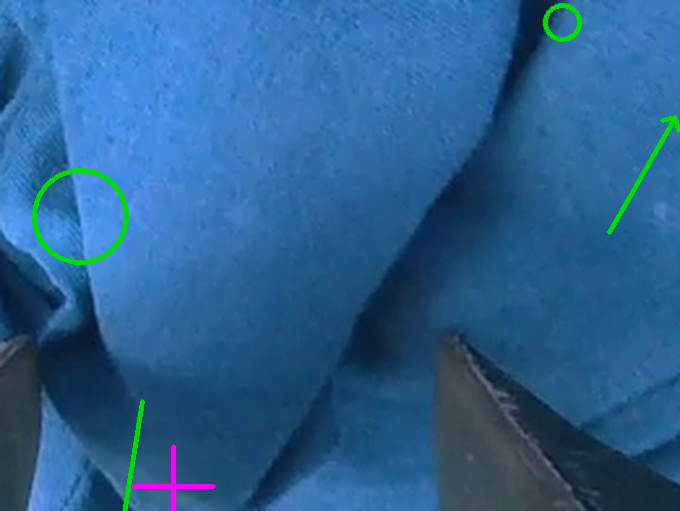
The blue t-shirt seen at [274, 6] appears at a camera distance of 4.7 inches.
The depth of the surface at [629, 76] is 4.7 inches.
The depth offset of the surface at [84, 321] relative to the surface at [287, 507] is -0.9 inches.
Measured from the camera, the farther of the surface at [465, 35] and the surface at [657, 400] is the surface at [657, 400].
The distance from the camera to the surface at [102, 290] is 5.4 inches.
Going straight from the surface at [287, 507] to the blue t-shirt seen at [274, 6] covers 3.4 inches.
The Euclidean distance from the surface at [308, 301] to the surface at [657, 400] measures 1.9 inches.
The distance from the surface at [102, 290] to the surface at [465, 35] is 2.3 inches.
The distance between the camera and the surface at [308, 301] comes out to 5.3 inches.
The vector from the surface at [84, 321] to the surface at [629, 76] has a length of 3.2 inches.
